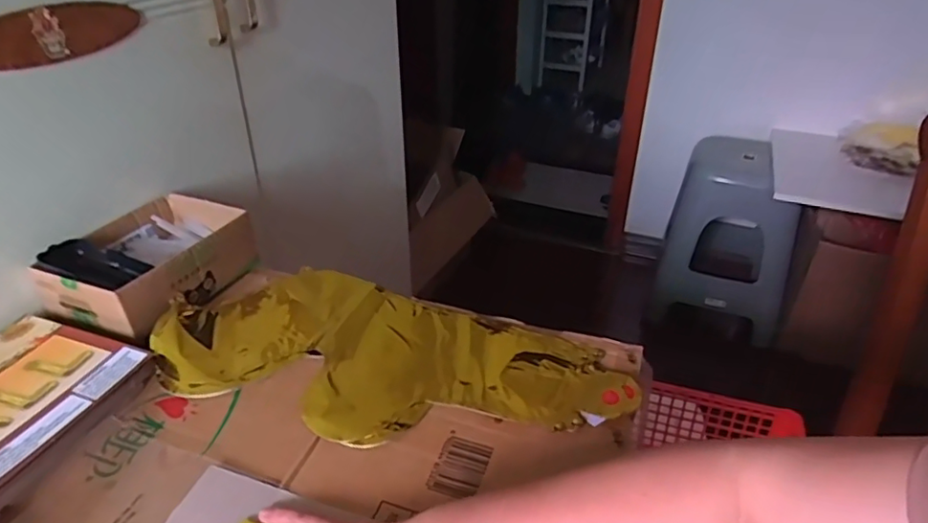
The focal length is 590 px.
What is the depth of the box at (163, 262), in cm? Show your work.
Edge pixels: (49, 314), (245, 210)
Real span ≈ 24.3 cm
Apparent span = √((245 - 49)² + (314 - 210)²) = 222 px
Depth = focal length × real span / apparent span = 590 × 24.3 / 222 = 64.6 cm
